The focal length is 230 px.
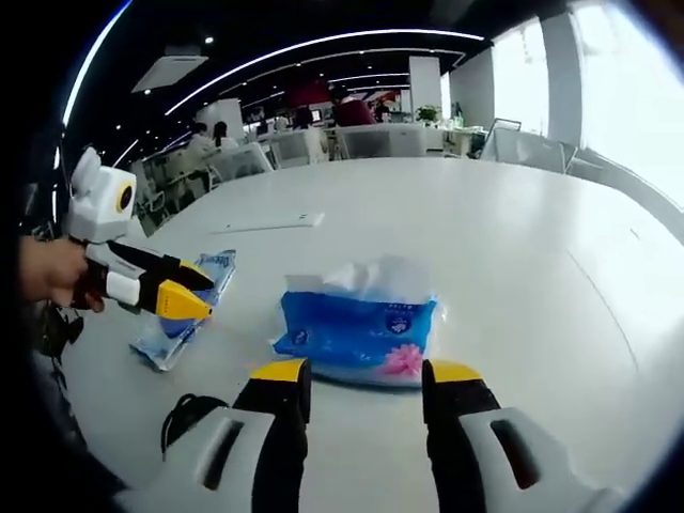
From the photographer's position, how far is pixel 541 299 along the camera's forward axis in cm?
22.4

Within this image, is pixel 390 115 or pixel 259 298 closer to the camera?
pixel 259 298

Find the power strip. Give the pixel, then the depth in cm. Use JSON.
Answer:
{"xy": [267, 222], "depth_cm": 47.1}

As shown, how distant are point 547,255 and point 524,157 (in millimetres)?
1077

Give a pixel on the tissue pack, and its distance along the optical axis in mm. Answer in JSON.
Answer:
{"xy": [358, 325], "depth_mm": 183}

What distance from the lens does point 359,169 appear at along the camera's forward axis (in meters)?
0.795

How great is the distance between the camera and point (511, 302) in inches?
9.04

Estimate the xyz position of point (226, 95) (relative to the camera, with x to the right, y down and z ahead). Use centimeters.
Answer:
(-323.6, -395.1, 358.9)

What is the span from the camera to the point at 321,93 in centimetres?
283.8

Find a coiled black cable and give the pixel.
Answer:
[187,412]

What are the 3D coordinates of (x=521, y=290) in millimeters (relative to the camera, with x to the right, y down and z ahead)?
(211, 39, 243)

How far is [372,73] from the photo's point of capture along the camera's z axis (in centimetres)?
411.9

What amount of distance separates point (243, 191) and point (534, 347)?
0.934m

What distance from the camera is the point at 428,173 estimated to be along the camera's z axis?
68.9 centimetres

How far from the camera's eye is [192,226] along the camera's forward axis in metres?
0.556

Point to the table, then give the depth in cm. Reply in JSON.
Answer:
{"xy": [513, 267], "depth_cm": 27.9}

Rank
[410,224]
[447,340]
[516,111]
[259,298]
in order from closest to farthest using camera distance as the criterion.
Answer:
[447,340] < [259,298] < [410,224] < [516,111]

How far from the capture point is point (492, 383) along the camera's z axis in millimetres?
159

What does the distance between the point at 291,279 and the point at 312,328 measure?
48 millimetres

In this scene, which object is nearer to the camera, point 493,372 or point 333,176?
point 493,372

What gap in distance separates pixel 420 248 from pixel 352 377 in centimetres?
22.7
